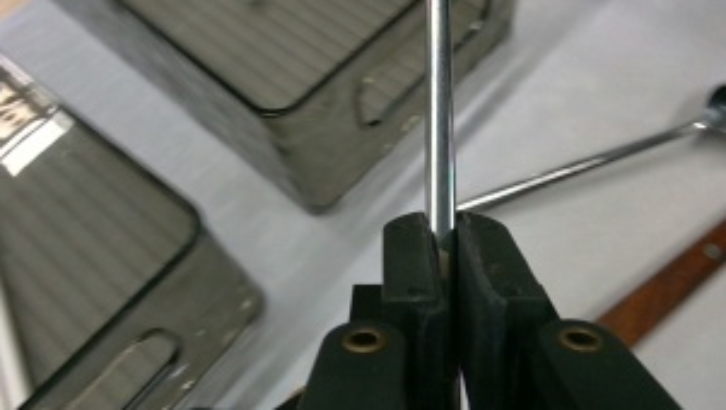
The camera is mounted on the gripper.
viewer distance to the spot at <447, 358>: 3 inches.
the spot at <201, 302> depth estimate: 7 inches.
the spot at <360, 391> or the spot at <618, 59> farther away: The spot at <618, 59>.
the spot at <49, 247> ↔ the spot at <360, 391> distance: 9 inches.
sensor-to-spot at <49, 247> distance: 10 inches.
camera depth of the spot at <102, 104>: 11 inches.
